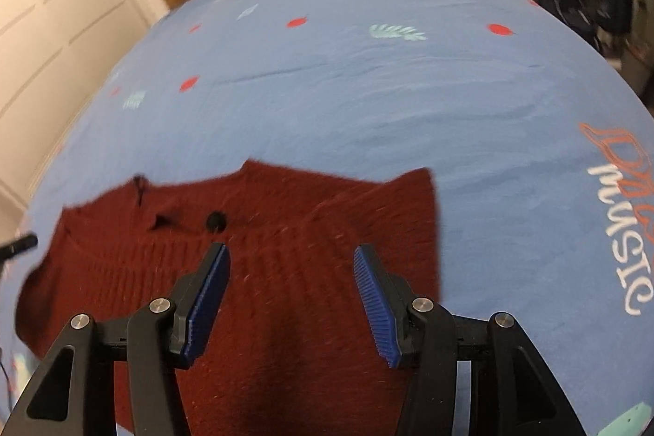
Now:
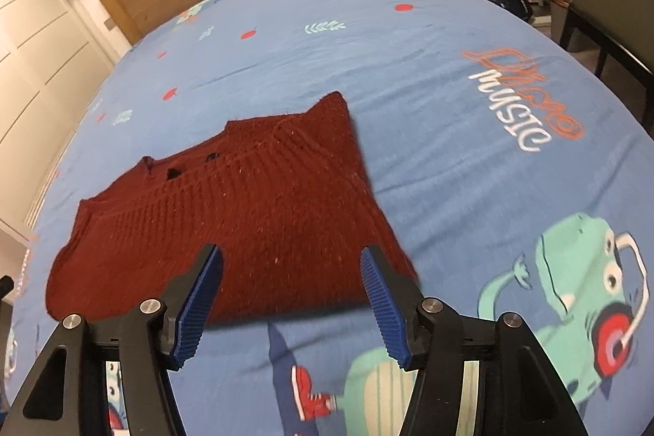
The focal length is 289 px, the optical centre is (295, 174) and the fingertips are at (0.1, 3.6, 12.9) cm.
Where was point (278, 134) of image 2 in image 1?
[314, 228]
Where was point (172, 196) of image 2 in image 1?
[150, 274]
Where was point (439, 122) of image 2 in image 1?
[550, 246]
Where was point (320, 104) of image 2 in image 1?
[395, 189]
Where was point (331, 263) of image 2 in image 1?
out of view
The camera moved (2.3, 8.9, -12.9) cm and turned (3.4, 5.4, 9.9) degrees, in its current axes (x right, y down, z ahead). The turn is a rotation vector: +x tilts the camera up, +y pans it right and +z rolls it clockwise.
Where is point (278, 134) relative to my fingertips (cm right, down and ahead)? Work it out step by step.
In image 1: (314, 228)
Lens distortion: small
Corrected for the turn = (314, 228) rotated by (-3.4, -5.4, -9.9) degrees = (298, 244)
Parallax in y = 244 - 134 = 110 px
Pixels from centre = 244 - 174 = 70 px
Depth = (focal length * move down - pixels from centre * move ahead) / parallax = (289 * 8.9 - 70 * (-12.9)) / 110 = (2572.1 - (-903)) / 110 = 3475.1 / 110 = 31.6 cm
Right of the camera = (x - centre x) * depth / focal length = (278 - 295) * 31.6 / 289 = -1.9 cm
Down from the camera = (y - centre y) * depth / focal length = (134 - 174) * 31.6 / 289 = -4.4 cm
Offset = (right, down, depth) - fingertips = (-1.9, -4.4, 31.6) - (0.1, 3.6, 12.9) = (-2.0, -8.0, 18.7) cm
Is that point where the fingertips would close? no
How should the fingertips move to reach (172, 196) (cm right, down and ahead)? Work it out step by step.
In image 1: (150, 274)
Lens distortion: too large to triangulate
Depth by eye: about 32.4 cm
Right of the camera: about -14.7 cm
Down from the camera: about 2.7 cm
Offset = (right, down, depth) - fingertips = (-14.7, 2.7, 32.4) - (0.1, 3.6, 12.9) = (-14.8, -0.9, 19.5) cm
Is that point where the fingertips would close? no
